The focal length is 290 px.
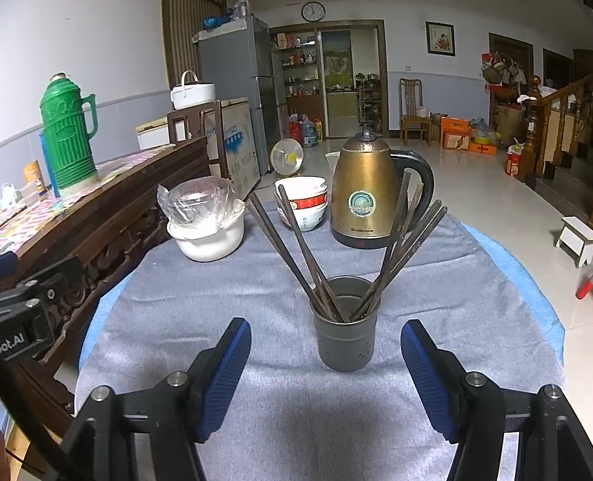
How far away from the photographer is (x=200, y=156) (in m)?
0.958

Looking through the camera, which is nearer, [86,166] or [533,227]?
[86,166]

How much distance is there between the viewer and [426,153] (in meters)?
3.405

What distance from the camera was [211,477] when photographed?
223 millimetres

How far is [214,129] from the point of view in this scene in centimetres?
157.5

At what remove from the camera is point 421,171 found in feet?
1.665

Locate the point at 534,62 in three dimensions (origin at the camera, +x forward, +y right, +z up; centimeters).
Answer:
(292.6, 408.5, 326.1)

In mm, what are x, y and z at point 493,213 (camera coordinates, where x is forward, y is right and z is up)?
(1820, 1519, 219)

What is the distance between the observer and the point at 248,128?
8.176 feet

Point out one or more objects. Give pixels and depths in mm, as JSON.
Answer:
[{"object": "dark grey utensil cup", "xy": [345, 329], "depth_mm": 288}, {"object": "plastic-wrapped lid", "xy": [205, 222], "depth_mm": 541}, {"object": "grey tablecloth", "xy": [272, 290], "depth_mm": 493}, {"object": "brass kettle", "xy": [366, 194], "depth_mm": 516}]

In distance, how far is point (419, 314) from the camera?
396mm

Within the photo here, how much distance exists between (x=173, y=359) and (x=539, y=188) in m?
3.177

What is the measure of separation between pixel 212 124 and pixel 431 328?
161.5cm

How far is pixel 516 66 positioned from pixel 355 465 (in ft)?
18.802

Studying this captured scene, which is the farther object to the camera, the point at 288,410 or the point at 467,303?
the point at 467,303

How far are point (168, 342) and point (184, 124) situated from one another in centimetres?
152.6

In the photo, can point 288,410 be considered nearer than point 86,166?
Yes

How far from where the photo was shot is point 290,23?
3.564 meters
